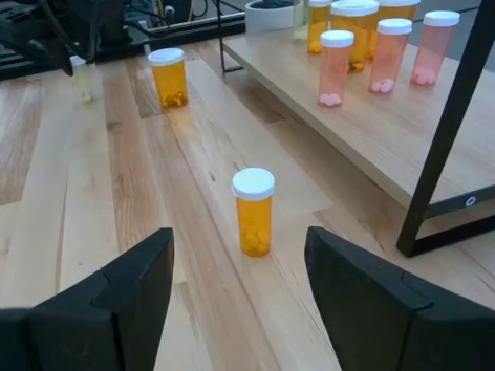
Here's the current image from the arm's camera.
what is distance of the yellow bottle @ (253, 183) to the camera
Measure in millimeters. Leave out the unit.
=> 214
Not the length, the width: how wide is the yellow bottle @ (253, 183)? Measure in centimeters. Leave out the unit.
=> 2.2
